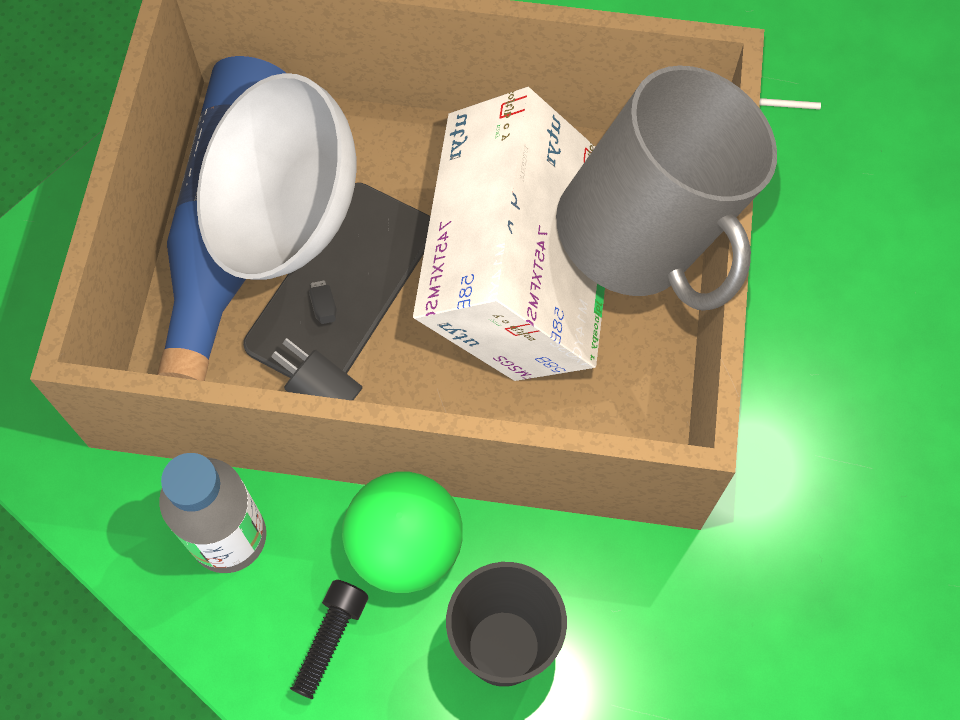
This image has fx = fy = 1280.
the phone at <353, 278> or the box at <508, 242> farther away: The phone
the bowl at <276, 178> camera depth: 0.834m
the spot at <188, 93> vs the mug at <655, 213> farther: The spot at <188, 93>
